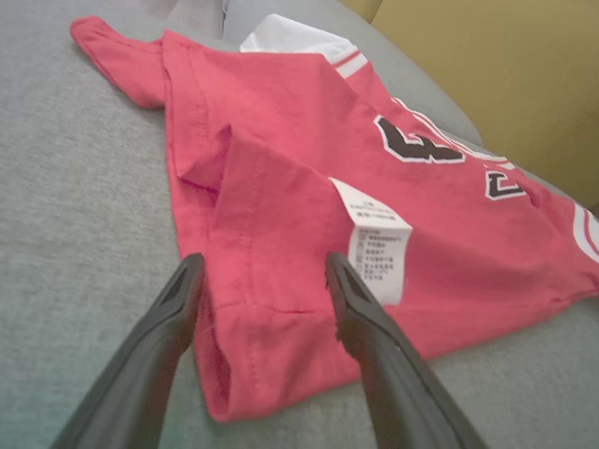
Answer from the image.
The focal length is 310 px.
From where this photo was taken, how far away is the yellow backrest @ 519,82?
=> 74.2 cm.
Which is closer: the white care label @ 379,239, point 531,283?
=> The white care label @ 379,239.
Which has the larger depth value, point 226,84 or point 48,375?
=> Point 226,84.
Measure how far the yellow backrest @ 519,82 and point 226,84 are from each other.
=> 81.4 cm.
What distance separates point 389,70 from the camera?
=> 66.1 cm.
